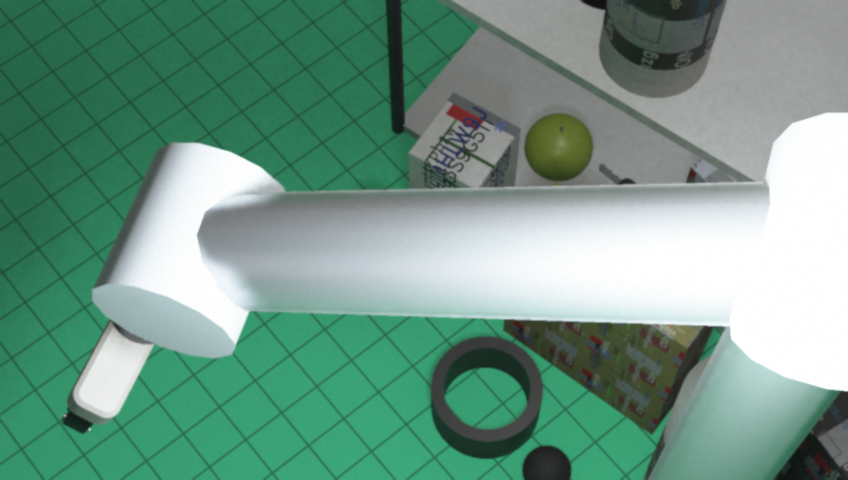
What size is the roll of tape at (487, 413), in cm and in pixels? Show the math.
Physical size ~ 10.7 cm
Endpoints: (487, 336), (487, 458)
Apparent size = 458 - 336 = 122 px
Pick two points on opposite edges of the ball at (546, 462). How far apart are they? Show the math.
Physical size ~ 3.9 cm
Endpoints: (523, 462), (569, 462)
Apparent size = 569 - 523 = 46 px
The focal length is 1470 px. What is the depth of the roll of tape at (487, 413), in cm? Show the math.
Depth = focal length * physical size / apparent size = 1470 * 10.7 / 122 = 128.9 cm
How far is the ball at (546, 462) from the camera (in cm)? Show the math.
Depth = focal length * physical size / apparent size = 1470 * 3.9 / 46 = 124.6 cm
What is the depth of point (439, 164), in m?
1.221
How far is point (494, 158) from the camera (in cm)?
122.3
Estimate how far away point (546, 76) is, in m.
1.473
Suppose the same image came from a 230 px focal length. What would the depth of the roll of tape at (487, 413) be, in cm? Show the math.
Depth = focal length * physical size / apparent size = 230 * 10.7 / 122 = 20.2 cm
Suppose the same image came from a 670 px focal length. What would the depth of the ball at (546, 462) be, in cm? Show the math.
Depth = focal length * physical size / apparent size = 670 * 3.9 / 46 = 56.8 cm
